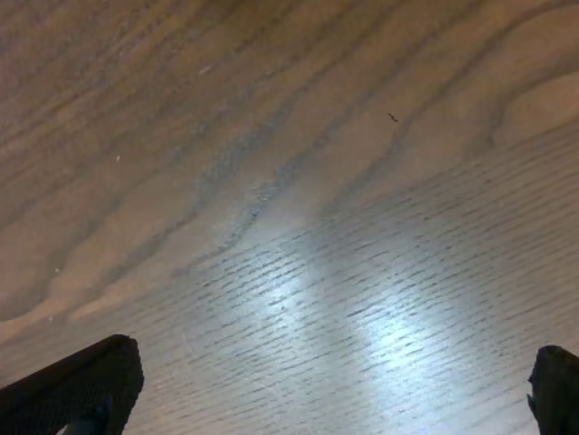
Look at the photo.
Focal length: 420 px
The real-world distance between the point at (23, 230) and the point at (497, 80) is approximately 8.7 inches.
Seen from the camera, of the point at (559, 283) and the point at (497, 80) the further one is the point at (559, 283).
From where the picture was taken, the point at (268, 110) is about 6.8 inches away.
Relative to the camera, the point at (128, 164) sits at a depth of 7.4 inches.
